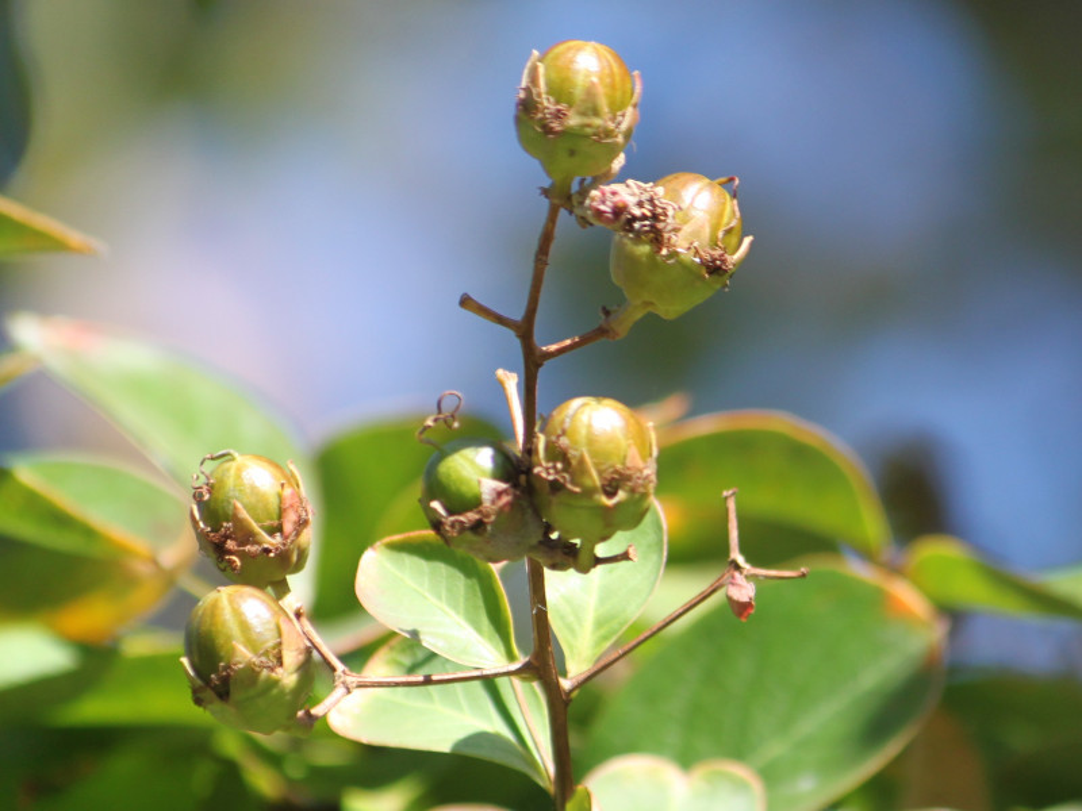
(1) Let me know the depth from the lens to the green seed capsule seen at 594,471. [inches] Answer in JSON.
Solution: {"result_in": 5.0}
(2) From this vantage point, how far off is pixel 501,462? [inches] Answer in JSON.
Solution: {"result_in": 5.2}
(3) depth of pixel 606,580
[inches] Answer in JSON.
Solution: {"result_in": 6.0}
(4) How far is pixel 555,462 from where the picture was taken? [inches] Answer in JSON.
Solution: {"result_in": 5.0}
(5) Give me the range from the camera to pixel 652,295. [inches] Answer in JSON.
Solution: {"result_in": 5.4}
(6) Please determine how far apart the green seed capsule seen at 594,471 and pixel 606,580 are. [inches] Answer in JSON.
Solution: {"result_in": 1.1}
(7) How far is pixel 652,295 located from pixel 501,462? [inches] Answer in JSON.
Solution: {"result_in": 0.7}
